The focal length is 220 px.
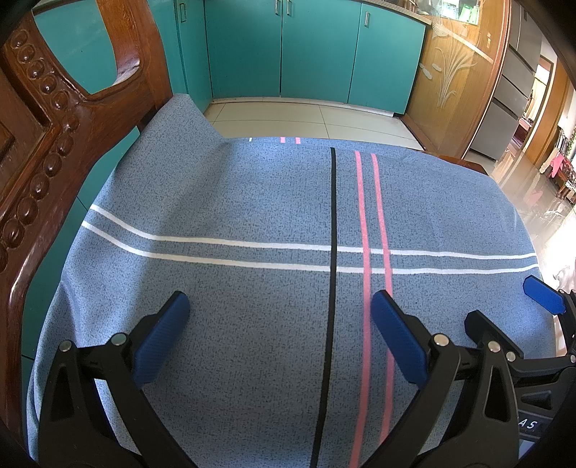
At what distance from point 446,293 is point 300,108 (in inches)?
52.56

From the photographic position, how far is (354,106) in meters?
1.212

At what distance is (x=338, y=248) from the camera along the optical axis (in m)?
0.132

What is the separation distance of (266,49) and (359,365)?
1.372 metres

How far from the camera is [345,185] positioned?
0.159 metres

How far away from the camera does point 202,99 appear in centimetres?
103.1

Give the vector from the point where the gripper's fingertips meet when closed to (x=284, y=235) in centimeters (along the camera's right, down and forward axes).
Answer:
(0.3, -3.3, 0.7)

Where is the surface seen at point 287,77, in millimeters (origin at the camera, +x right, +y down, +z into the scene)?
(51, -911, 1079)

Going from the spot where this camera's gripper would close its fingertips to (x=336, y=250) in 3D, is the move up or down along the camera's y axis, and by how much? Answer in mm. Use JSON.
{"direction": "up", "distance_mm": 23}

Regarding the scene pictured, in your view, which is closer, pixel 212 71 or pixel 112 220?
pixel 112 220

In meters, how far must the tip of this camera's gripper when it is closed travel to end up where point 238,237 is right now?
0.040

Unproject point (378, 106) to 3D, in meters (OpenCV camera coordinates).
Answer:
(0.658, -0.827, 1.189)

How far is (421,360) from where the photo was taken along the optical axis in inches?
2.21

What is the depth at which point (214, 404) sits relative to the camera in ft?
0.262

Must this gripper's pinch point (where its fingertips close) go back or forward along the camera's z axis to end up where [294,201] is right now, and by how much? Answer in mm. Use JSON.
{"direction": "forward", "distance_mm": 22}

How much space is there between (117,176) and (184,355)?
124 mm

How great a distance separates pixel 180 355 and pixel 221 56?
139.5cm

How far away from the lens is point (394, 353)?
3.04 inches

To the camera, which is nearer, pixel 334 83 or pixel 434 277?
pixel 434 277

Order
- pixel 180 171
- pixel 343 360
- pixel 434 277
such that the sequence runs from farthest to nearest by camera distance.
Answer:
pixel 180 171, pixel 434 277, pixel 343 360

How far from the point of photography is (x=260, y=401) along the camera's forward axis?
8.2cm

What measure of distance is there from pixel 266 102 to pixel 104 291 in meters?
1.397

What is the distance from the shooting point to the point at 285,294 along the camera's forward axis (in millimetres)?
115

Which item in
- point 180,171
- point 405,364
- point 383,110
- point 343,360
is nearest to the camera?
point 405,364

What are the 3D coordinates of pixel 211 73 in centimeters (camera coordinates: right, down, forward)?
(-40.3, -94.4, 103.4)

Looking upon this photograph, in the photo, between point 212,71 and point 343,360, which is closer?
point 343,360

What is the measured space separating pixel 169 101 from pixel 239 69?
1226 millimetres
